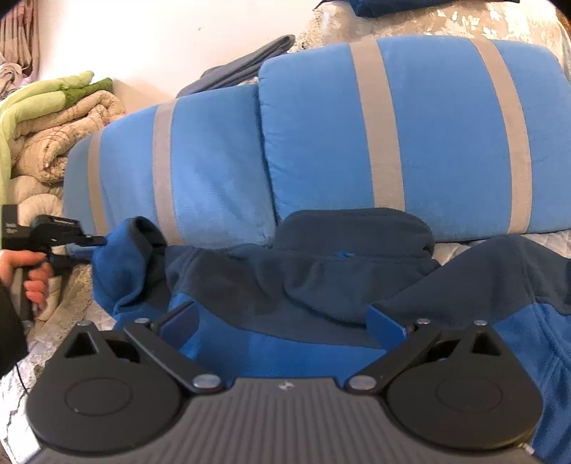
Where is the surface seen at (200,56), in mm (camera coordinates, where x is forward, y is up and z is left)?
(616, 544, 246)

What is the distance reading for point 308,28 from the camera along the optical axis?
0.395 meters

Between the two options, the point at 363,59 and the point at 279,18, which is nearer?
the point at 363,59

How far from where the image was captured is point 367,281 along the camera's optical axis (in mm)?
270

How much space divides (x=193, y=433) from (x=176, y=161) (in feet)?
1.467

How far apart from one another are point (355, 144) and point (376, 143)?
29 mm

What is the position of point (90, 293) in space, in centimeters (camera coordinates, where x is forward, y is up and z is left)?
(45.2, -11.3, 41.5)

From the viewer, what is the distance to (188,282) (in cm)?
28.8

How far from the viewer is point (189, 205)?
1.399 feet

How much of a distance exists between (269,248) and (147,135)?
0.322m

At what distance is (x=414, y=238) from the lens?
0.925 ft

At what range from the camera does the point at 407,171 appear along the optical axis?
0.321 meters

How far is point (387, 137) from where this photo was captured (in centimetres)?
31.8

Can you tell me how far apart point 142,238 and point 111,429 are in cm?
34.3

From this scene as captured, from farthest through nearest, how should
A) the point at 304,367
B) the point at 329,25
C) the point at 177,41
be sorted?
the point at 177,41 > the point at 329,25 > the point at 304,367

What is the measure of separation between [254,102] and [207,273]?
29.8 centimetres

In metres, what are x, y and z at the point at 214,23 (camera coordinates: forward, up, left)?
(0.554, 0.627, 0.201)

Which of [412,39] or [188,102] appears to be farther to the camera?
[188,102]

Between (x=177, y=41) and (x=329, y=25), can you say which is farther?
(x=177, y=41)

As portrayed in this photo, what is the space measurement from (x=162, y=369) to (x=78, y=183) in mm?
619

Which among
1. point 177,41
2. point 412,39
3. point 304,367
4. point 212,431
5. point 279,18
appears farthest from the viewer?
point 177,41

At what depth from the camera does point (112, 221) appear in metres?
0.463

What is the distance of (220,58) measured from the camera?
0.607 meters
